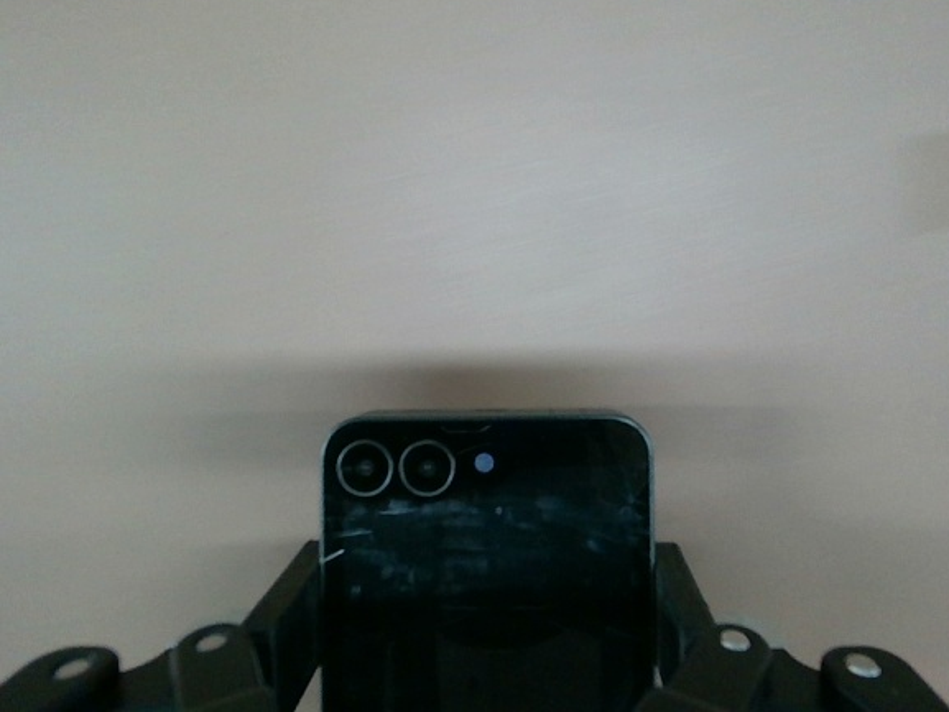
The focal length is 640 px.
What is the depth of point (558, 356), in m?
0.190
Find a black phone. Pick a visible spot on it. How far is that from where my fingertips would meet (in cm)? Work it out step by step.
Where the fingertips would meet: at (491, 565), depth ≈ 16.4 cm
Black phone: at (487, 538), depth ≈ 14.3 cm
Ahead = object depth - fingertip depth = 14.3 - 16.4 = -2.1 cm
Right of the fingertips ≈ 0.1 cm
Down from the fingertips ≈ -1.4 cm
Distance = sqrt(ahead^2 + right^2 + down^2) = sqrt((-2.1)^2 + 0.1^2 + (-1.4)^2) = 2.5 cm
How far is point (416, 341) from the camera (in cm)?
19.0
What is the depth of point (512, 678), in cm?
13.9
